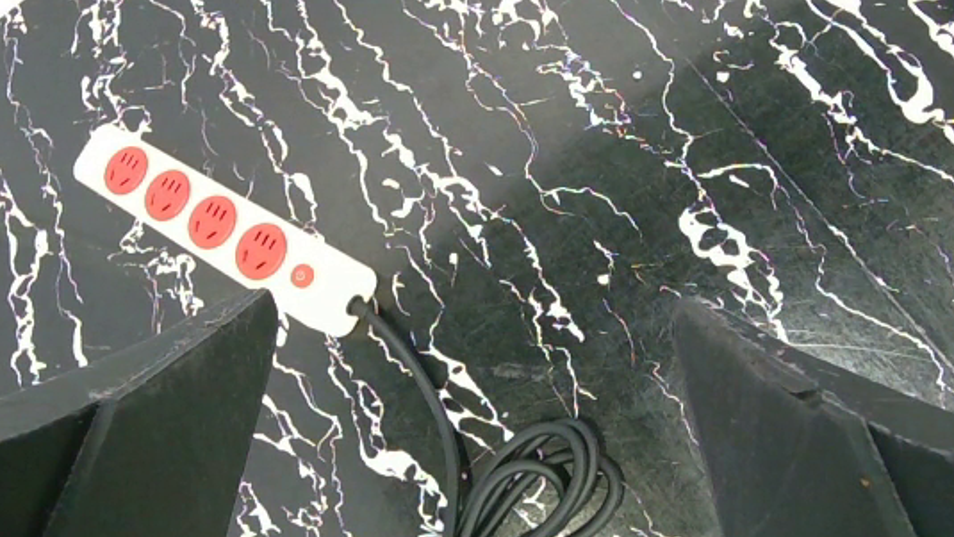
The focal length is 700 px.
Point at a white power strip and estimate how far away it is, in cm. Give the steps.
Location: (222, 227)
Edge pixels: (205, 261), (242, 198)
Span in pixels = sqrt((242 - 205)^2 + (261 - 198)^2) = 73 px
Real span: about 4.5 cm
Depth = focal length * real span / span in pixels = 700 * 4.5 / 73 = 43.2 cm
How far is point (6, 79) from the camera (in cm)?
58.9
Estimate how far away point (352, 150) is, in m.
0.461
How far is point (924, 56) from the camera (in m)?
0.369
